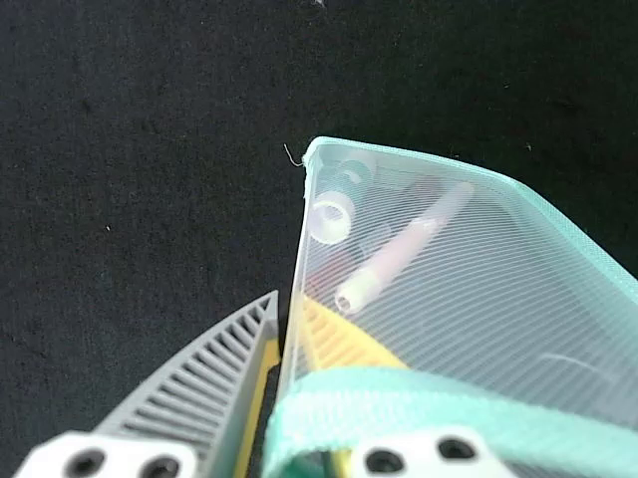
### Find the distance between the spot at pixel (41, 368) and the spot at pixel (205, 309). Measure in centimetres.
About 10.4 centimetres.

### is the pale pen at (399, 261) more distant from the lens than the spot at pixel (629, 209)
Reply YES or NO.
NO.

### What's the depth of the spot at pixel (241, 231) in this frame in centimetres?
About 25.0 centimetres.

